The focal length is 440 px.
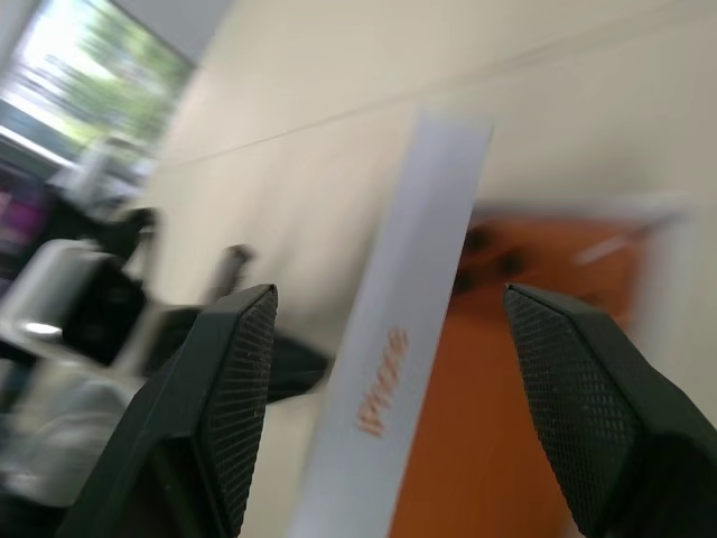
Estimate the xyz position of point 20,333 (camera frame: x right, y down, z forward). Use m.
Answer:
(-0.128, 0.025, 0.168)

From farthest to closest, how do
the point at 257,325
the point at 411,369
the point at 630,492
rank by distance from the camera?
the point at 411,369 → the point at 257,325 → the point at 630,492

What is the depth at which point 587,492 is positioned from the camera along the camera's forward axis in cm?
6.8

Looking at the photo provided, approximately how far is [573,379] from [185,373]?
0.061m

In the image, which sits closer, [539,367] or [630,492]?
[630,492]

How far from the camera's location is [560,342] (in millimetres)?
77

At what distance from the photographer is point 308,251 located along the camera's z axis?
1.059 ft

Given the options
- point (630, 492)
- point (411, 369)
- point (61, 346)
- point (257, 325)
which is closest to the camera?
point (630, 492)

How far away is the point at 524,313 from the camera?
0.094 m

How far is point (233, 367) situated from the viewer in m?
0.069

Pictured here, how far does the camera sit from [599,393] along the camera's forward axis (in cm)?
6.5

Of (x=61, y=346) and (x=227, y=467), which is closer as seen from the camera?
(x=227, y=467)

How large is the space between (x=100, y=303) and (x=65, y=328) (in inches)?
0.65

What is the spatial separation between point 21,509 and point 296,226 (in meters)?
0.266

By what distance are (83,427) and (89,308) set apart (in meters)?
0.150

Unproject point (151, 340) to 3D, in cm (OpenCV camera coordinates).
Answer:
(-9.4, 3.3, 20.6)

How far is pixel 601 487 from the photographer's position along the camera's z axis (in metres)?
0.065

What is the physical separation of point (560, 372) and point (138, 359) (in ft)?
0.616

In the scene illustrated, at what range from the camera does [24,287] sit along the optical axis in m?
0.177

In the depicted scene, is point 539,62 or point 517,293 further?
point 539,62

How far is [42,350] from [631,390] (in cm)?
20.0

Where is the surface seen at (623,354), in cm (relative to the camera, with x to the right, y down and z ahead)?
(4.1, 1.3, 6.7)

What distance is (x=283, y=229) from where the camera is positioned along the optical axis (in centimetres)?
36.0
